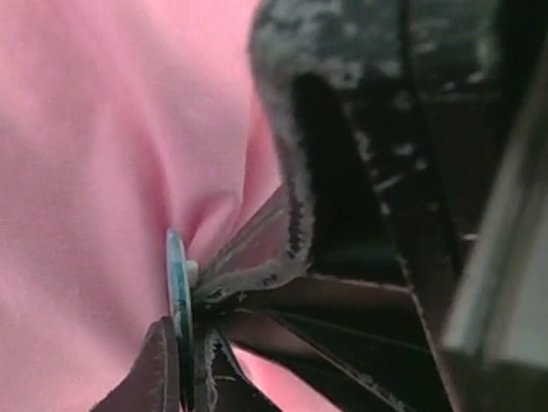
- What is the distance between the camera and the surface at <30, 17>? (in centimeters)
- 16 cm
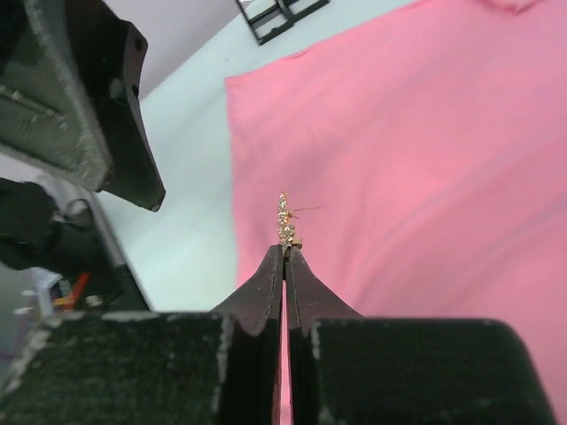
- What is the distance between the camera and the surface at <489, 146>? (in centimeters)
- 33 cm
